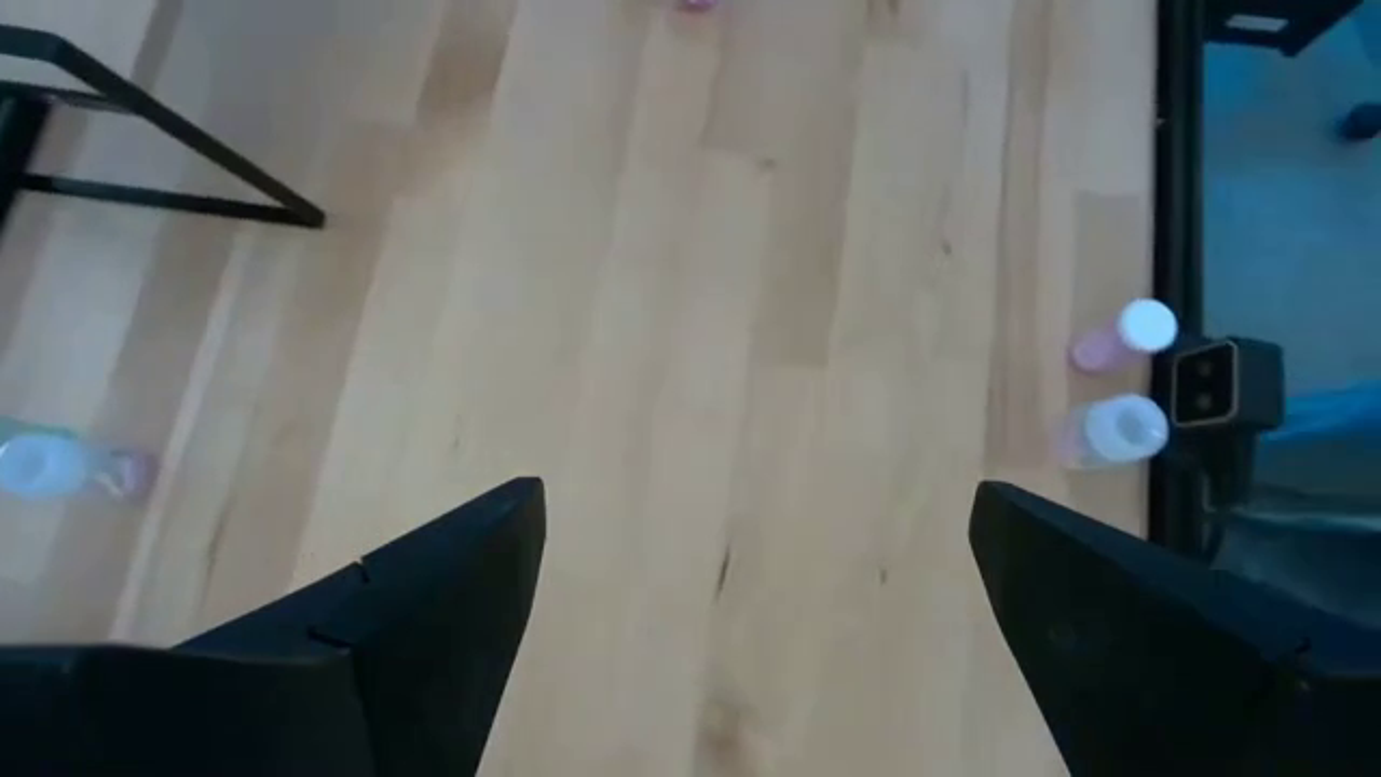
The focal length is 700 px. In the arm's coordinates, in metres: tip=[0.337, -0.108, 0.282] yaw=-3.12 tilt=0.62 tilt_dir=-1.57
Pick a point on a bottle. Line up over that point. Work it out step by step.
Bottle: at (44, 462)
Going straight down, the gripper lands at: (710, 569)
Offset right in the picture ≈ -0.335 m
Offset up in the picture ≈ 0.050 m
Picture right, in the arm's axes = (cos(yaw), sin(yaw)) = (cos(-3.12), sin(-3.12)) = (-1.000, -0.022)
Picture up, in the arm's axes = (-sin(yaw), cos(yaw)) = (0.022, -1.000)
Move = offset right × picture right + offset up × picture up = -0.335 × (-1.000, -0.022) + 0.050 × (0.022, -1.000) = (0.336, -0.043) m
New position = tip + move = (0.337, -0.108) + (0.336, -0.043) = (0.673, -0.151) m
Length of the move = √(0.336² + (-0.043)²) = 0.339 m
Lined up before the move (within 0.02 m)? 0.339 ≥ 0.02, so no
